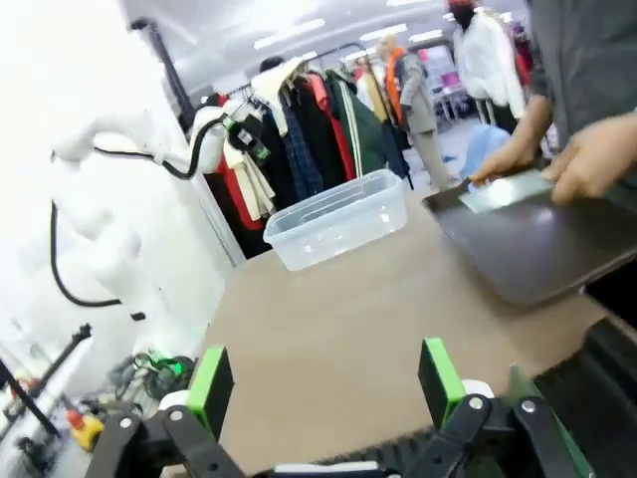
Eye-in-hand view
What's your best estimate of how long the box seen at <337, 220> is?
Answer: It's about 0.299 m long.
Which lies at the greater depth: the box seen at <337, 220> or the tray seen at <528, 245>?
Answer: The more distant is the box.
